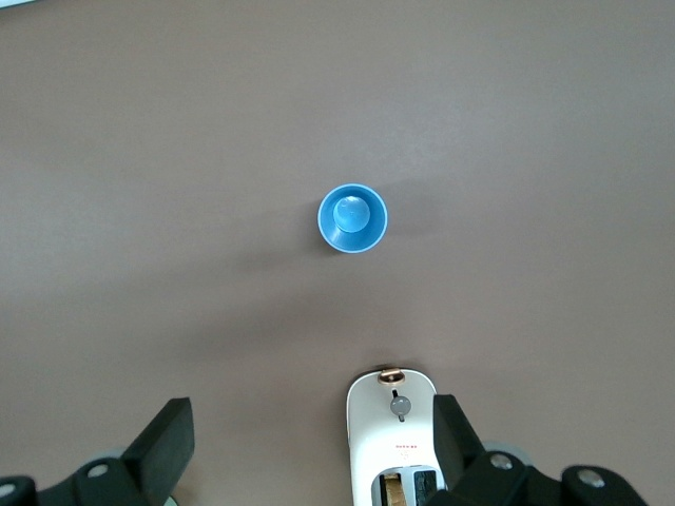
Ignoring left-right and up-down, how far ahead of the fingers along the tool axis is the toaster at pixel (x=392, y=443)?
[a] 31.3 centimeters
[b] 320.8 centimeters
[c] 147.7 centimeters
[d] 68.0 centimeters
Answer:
[a] 31.3 centimeters
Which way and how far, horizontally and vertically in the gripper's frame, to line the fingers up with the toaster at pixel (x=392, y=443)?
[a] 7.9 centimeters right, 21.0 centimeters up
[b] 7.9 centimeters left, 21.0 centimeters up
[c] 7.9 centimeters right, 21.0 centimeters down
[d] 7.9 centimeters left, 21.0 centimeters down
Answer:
[c] 7.9 centimeters right, 21.0 centimeters down
